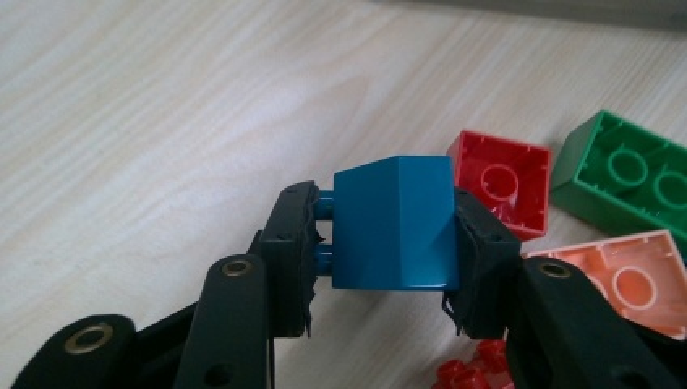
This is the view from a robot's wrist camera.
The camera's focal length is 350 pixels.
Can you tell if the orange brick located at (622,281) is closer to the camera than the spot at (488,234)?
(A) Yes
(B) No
(B) No
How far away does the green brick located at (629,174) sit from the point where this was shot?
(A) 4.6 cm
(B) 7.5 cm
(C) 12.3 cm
(C) 12.3 cm
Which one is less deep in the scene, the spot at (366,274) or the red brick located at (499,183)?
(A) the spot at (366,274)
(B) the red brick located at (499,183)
(A) the spot at (366,274)
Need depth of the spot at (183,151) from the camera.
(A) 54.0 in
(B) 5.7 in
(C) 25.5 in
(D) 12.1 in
(B) 5.7 in
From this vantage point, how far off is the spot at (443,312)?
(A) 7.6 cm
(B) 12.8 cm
(B) 12.8 cm
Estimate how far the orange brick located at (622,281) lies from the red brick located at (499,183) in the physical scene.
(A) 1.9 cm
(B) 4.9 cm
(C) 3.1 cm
(B) 4.9 cm
